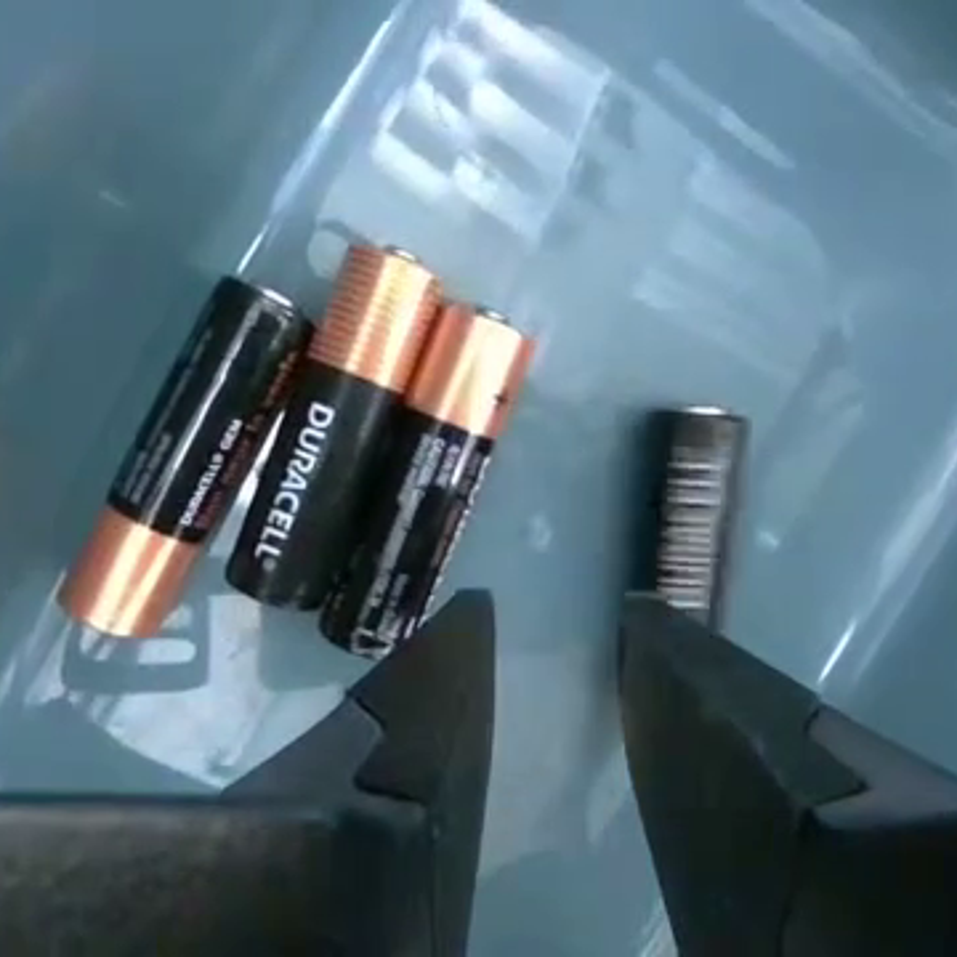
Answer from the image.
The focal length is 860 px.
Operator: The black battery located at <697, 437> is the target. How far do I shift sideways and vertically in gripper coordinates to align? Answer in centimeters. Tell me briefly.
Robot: The gripper should go 1.9 centimeters right and 2.2 centimeters up.
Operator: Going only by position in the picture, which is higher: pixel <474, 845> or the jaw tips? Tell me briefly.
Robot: The jaw tips are higher in the picture.
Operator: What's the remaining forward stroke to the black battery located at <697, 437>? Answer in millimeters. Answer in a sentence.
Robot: Along the tool axis, the black battery located at <697, 437> sits beyond the tool tip by 16 millimeters.
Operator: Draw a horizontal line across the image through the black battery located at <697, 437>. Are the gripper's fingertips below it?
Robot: Yes.
